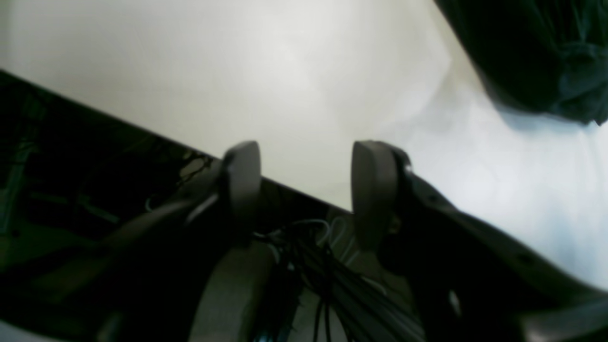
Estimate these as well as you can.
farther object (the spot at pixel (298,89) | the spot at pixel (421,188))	the spot at pixel (298,89)
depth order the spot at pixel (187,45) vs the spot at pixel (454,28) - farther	the spot at pixel (454,28)
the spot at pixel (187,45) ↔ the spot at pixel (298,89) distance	2.9 inches
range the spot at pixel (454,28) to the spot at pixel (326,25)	4.6 inches
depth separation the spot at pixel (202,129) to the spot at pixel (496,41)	2.3 inches
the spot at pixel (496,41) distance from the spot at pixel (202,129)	9.9 inches
